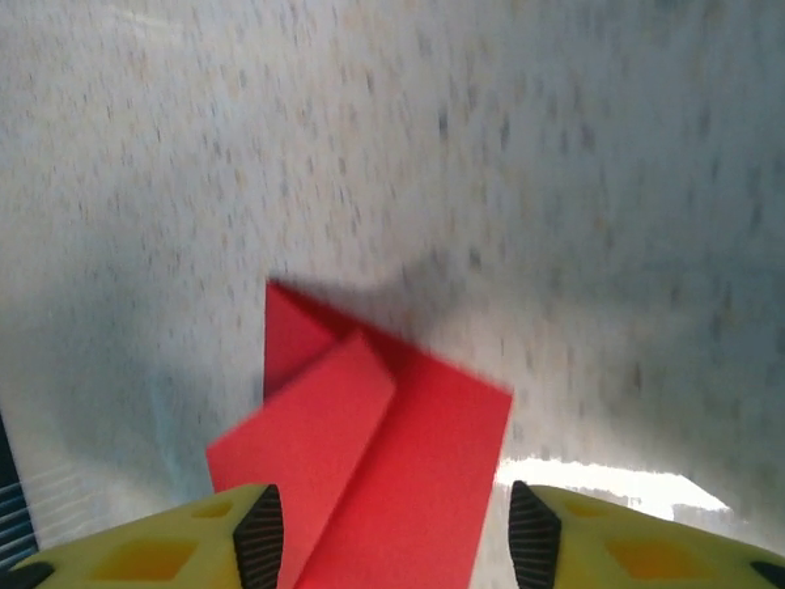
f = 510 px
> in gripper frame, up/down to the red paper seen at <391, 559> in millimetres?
68 down
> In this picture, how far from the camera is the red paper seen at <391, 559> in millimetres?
163
